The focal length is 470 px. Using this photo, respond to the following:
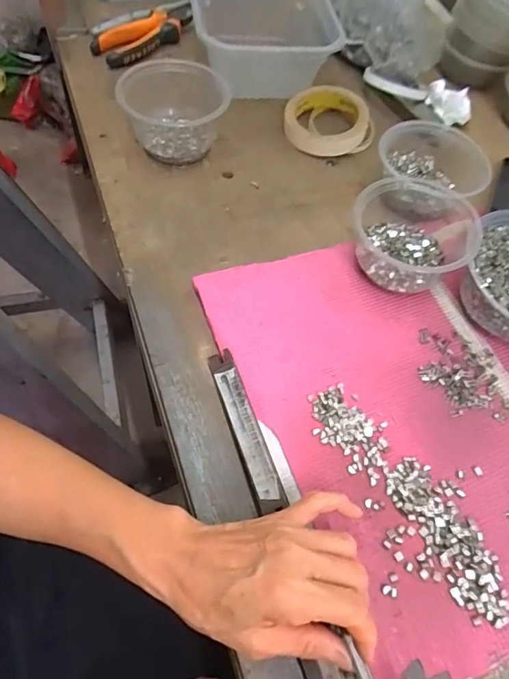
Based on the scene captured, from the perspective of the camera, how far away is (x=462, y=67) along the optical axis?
64.6cm

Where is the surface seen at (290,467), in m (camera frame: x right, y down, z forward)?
(0.028, 0.098, 0.358)

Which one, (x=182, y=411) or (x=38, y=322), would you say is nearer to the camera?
(x=182, y=411)

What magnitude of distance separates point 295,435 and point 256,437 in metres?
0.035

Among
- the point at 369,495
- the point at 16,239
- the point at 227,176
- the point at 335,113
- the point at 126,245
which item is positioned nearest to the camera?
the point at 369,495

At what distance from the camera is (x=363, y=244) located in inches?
17.85

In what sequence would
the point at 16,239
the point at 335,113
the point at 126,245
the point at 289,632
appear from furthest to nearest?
the point at 16,239
the point at 335,113
the point at 126,245
the point at 289,632

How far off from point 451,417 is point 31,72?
1.522 meters

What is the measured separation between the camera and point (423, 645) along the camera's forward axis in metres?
0.312

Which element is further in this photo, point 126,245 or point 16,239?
point 16,239

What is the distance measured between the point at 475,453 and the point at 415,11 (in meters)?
0.584

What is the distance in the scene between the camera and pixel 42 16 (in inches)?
50.85

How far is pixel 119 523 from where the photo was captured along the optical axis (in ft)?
0.970

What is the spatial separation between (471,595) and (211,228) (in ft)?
1.264

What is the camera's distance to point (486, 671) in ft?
1.012

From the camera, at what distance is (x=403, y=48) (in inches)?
24.29

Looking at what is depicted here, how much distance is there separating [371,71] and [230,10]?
0.645 feet

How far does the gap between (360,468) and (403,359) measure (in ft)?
0.368

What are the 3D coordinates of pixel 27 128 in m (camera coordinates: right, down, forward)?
(-0.711, -0.659, 1.453)

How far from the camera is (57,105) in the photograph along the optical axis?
4.592 feet

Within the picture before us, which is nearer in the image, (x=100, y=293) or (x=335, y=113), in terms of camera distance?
(x=335, y=113)

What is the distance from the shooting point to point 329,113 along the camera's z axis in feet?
1.939

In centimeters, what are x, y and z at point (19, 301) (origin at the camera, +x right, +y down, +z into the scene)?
(-51.1, -8.2, 101.0)
